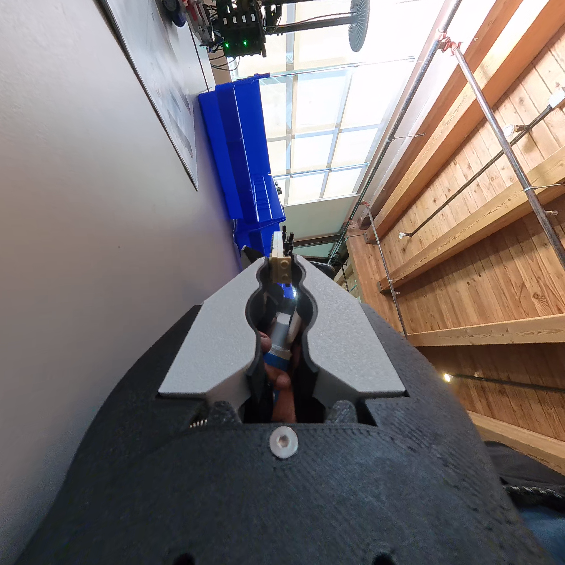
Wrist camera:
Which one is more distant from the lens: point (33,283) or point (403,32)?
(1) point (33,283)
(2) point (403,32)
2
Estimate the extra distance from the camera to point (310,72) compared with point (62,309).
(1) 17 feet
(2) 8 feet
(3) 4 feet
2
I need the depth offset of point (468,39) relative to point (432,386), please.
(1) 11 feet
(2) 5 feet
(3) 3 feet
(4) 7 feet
4
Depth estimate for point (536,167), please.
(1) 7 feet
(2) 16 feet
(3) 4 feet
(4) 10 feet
1
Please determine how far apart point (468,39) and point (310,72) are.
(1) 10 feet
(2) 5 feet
2
